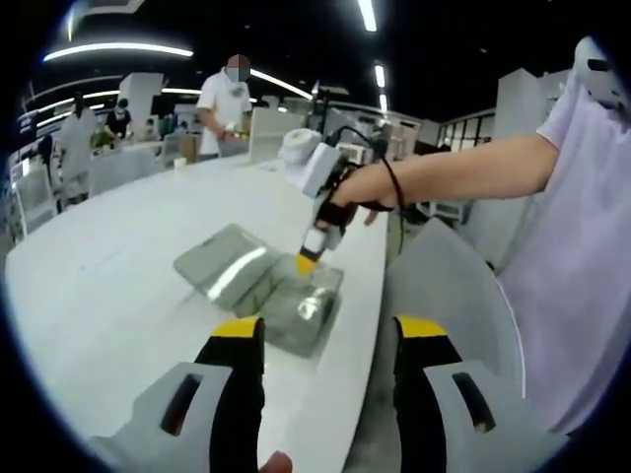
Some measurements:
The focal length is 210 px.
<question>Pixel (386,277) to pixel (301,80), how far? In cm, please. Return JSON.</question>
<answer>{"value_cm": 585.7}</answer>
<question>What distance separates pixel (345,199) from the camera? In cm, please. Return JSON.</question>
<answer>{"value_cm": 23.8}</answer>
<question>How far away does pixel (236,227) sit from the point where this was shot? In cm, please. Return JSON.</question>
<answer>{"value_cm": 38.8}</answer>
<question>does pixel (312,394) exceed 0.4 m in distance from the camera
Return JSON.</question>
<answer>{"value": false}</answer>
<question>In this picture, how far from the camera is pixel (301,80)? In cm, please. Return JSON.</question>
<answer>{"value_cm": 458.2}</answer>
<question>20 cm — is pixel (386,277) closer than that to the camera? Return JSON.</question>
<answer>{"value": false}</answer>
